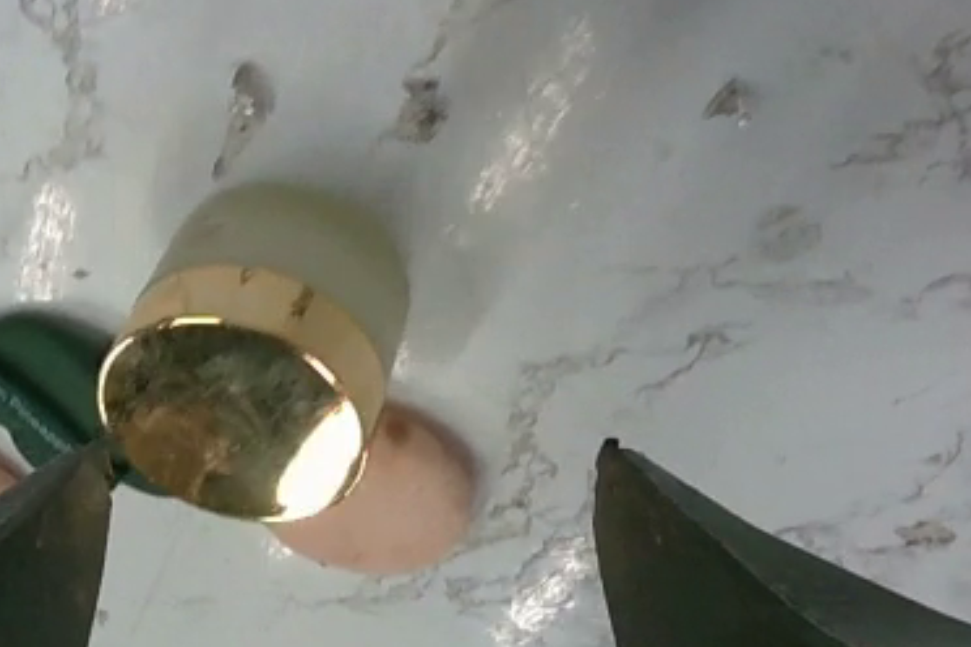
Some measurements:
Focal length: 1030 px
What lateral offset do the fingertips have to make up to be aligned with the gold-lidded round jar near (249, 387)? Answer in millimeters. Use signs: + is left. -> +19
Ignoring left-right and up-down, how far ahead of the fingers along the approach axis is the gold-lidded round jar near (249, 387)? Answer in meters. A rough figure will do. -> 0.04
